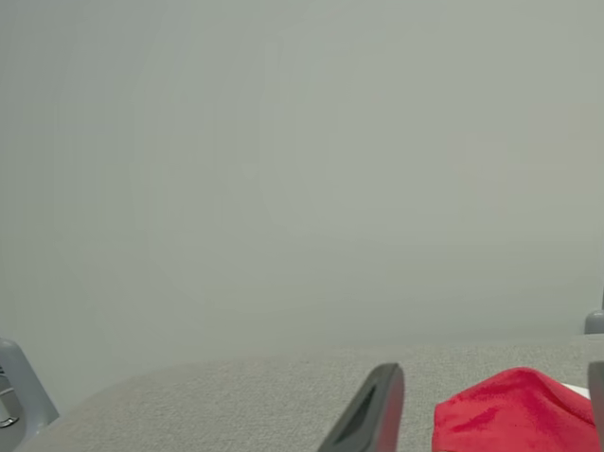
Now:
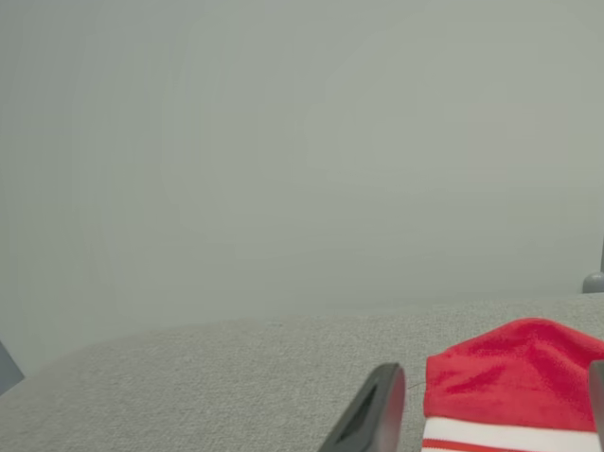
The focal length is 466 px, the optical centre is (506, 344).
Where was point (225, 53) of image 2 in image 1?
[260, 111]
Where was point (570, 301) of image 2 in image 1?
[571, 342]
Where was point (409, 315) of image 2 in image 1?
[425, 354]
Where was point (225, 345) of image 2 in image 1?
[259, 380]
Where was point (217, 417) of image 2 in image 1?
[256, 447]
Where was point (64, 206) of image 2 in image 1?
[103, 245]
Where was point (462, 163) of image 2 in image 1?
[473, 209]
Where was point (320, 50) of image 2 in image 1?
[346, 109]
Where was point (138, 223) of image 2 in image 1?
[170, 261]
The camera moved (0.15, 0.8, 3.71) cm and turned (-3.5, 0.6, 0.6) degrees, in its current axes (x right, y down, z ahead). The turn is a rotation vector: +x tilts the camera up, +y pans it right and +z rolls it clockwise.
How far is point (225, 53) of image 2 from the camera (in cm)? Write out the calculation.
In image 1: (260, 111)
Lens distortion: too large to triangulate
Depth by eye: about 53.4 cm
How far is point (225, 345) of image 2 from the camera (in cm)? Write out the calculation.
In image 1: (259, 380)
Lens distortion: small
Corrected for the turn = (259, 380) rotated by (3.5, -0.6, -0.6) degrees = (254, 354)
Disparity in x = 254 - 225 = 29 px
Pixels from centre = 254 - 506 = -252 px
Depth = (focal length * move right - pixels from centre * move ahead) / disparity = (466 * 0.15 - (-252) * 3.71) / 29 = (69.9 - (-934.92)) / 29 = 1004.82 / 29 = 34.6 cm
